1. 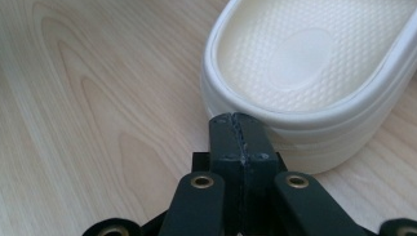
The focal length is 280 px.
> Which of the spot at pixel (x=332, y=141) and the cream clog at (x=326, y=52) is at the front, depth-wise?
spot at pixel (x=332, y=141)
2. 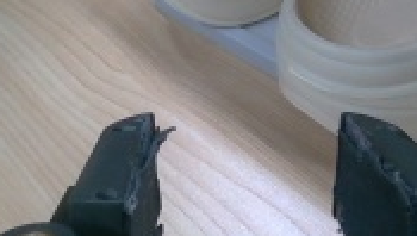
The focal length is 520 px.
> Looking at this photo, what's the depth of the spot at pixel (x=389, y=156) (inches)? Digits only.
3.4
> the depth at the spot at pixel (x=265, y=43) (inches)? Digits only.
11.0
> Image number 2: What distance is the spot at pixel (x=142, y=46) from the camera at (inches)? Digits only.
12.4
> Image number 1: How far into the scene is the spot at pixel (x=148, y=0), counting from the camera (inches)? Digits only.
9.1
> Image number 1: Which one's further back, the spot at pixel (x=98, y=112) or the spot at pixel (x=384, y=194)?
spot at pixel (x=98, y=112)
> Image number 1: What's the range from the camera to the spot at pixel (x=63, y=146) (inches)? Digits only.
6.6
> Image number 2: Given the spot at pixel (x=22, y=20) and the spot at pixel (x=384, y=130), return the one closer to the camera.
spot at pixel (x=384, y=130)
